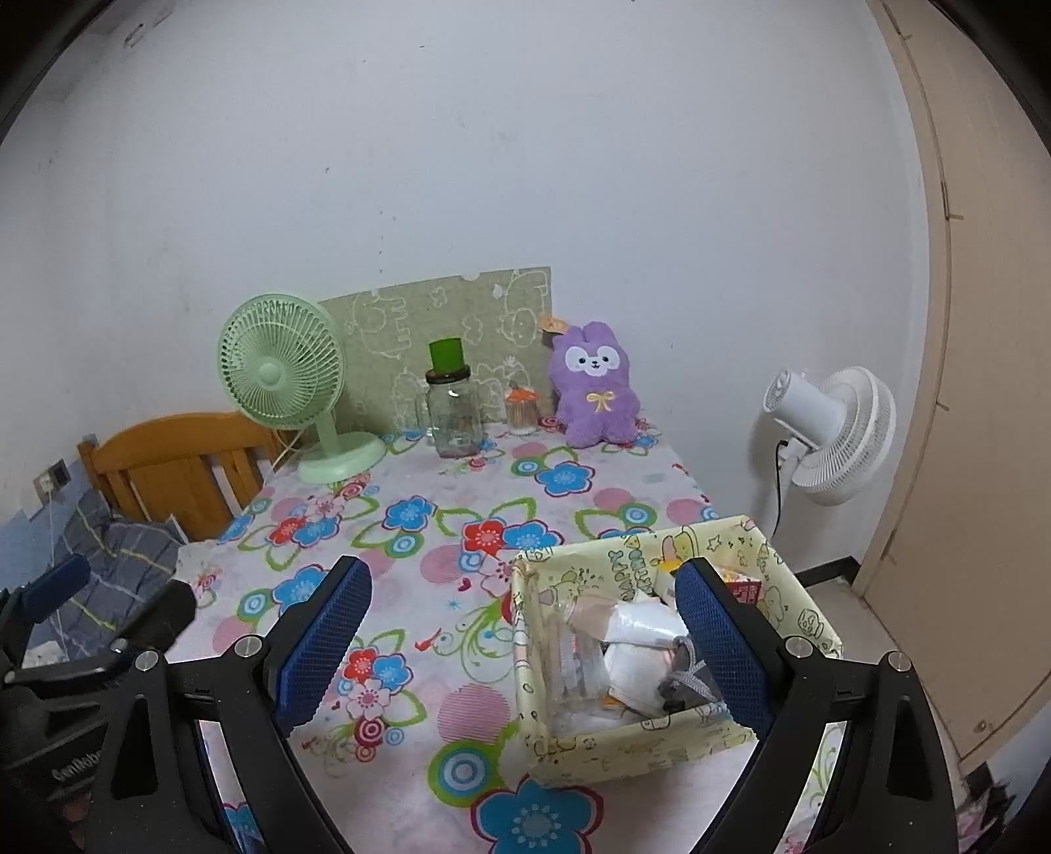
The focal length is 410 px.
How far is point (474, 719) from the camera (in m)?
0.261
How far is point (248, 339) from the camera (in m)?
0.467
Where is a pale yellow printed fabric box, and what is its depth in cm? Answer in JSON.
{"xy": [799, 606], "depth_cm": 20.9}
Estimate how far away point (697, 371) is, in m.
0.754
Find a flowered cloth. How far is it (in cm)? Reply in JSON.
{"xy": [460, 527], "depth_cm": 49.0}
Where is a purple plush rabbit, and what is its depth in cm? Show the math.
Pixel: (594, 387)
Edges: (556, 392), (629, 379)
Apparent size = √((629 - 556)² + (392 - 379)²) = 74 px
Physical size ≈ 12.5 cm
Distance = focal length · physical size / apparent size = 410 · 12.5 / 74 = 69.3 cm
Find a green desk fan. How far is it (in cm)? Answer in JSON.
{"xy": [283, 375], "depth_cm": 49.6}
